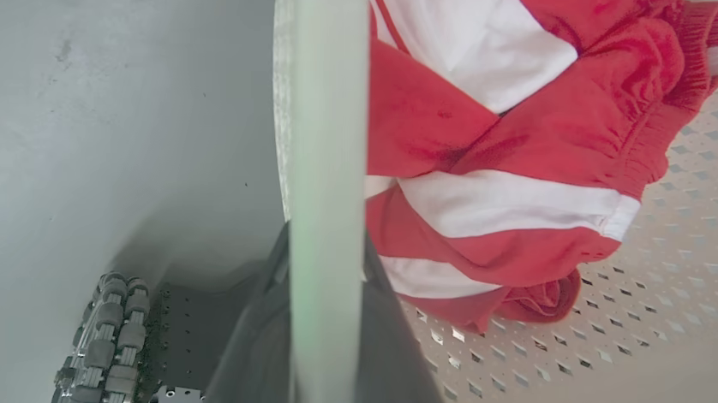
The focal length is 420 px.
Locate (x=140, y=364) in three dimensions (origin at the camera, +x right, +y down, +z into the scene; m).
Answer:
(-0.174, 0.130, 0.323)

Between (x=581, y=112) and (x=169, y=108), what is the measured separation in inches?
13.65

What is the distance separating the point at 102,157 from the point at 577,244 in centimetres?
40.1

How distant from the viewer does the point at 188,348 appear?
358 mm

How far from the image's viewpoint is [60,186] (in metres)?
0.385

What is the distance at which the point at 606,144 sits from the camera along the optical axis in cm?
22.1

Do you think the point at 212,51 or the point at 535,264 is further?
the point at 212,51

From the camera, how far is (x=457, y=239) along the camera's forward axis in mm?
221

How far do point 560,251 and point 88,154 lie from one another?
401 millimetres

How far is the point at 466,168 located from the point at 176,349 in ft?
0.938

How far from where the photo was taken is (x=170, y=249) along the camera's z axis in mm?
451

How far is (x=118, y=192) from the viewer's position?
407 millimetres

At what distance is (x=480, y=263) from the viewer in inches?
8.76

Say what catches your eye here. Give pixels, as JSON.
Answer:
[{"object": "white handle", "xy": [323, 121]}]

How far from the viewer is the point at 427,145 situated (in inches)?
8.66

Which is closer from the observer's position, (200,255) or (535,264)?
(535,264)

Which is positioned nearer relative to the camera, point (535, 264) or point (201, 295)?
point (535, 264)

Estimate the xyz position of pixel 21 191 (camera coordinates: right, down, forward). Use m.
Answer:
(-0.320, -0.010, 0.374)
